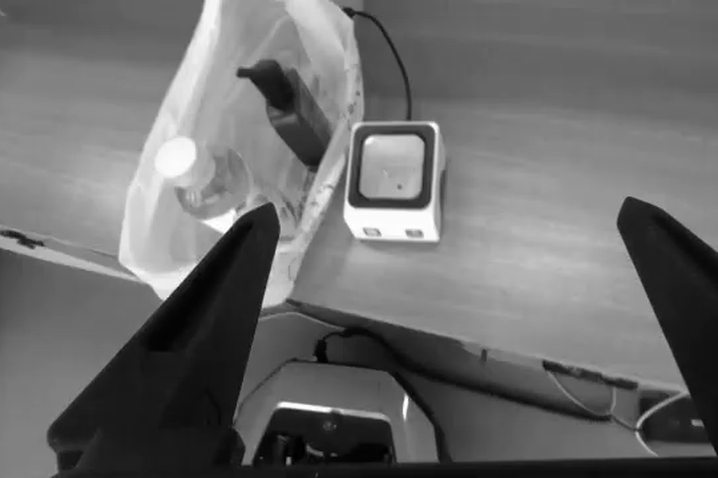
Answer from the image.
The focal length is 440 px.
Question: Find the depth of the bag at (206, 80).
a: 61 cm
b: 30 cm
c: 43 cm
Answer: c

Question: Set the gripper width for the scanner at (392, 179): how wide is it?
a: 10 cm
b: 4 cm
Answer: a

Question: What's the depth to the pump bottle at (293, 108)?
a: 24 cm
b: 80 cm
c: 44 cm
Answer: c

